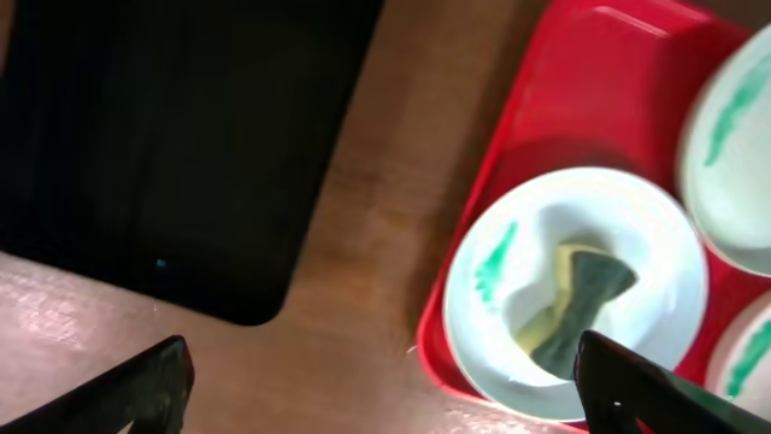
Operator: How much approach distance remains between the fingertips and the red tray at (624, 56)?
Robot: About 8.6 in.
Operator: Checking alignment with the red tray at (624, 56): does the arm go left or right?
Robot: For the red tray at (624, 56), it's right.
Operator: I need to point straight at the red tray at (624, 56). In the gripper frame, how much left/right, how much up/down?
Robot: It's 6.5 in right and 2.2 in up in the gripper's frame.
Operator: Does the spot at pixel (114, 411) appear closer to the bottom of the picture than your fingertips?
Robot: Yes.
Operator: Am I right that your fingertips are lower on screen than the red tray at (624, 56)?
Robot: Yes.
